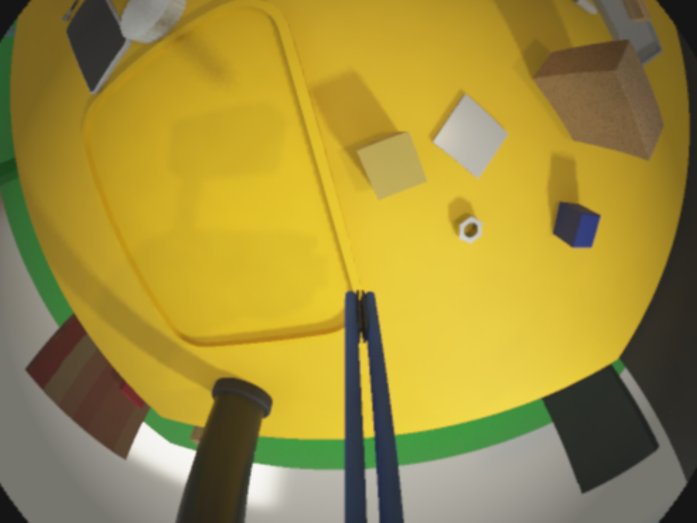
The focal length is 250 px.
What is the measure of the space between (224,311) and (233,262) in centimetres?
6.2

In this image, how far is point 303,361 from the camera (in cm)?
26.5

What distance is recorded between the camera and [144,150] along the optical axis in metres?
0.150

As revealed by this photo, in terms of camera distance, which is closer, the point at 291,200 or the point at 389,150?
the point at 389,150

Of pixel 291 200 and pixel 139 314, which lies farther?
pixel 139 314

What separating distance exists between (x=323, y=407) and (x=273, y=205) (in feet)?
0.937

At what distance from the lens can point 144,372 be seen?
0.312 metres

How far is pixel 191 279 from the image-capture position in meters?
0.211

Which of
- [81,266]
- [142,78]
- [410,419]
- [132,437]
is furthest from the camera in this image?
[132,437]

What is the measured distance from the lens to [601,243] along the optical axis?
0.628 feet

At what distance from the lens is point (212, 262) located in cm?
20.2

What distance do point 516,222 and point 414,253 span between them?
97 millimetres

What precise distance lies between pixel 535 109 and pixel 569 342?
0.334 m

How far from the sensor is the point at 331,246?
0.195 m

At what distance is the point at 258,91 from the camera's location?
0.138 meters

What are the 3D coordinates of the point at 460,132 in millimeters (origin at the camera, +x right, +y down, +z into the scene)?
(79, -91, 151)

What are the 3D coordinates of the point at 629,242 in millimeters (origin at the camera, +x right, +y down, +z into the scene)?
(379, -26, 188)

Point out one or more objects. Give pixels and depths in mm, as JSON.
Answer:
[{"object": "nut", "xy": [472, 231], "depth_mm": 186}, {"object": "block", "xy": [392, 164], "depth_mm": 137}, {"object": "cube", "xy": [576, 225], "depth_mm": 154}, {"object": "tile", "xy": [470, 136], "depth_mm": 152}]
